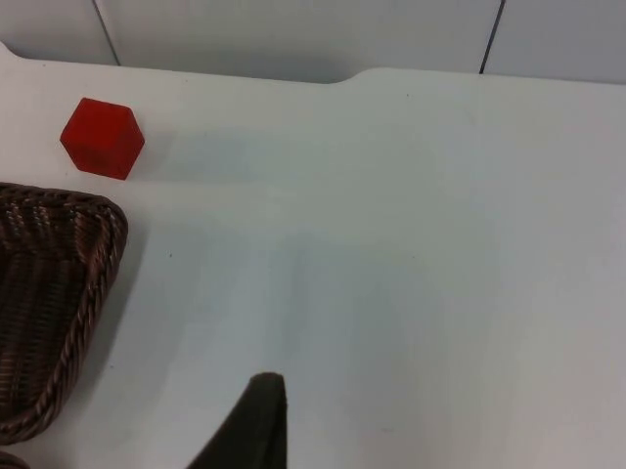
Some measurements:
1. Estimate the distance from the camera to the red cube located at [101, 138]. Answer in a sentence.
The distance from the camera to the red cube located at [101, 138] is 52.9 cm.
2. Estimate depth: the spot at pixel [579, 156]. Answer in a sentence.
The z-distance from the camera to the spot at pixel [579, 156] is 56.7 cm.
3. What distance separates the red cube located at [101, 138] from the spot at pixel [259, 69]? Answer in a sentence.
Measured point to point, the red cube located at [101, 138] and the spot at pixel [259, 69] are 20.8 cm apart.
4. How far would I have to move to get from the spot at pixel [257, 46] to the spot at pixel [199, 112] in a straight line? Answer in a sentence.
The Euclidean distance from the spot at pixel [257, 46] to the spot at pixel [199, 112] measures 9.8 cm.
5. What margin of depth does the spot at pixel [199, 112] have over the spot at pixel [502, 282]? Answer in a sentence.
The spot at pixel [199, 112] sits deeper in the scene than the spot at pixel [502, 282], by 10.0 cm.
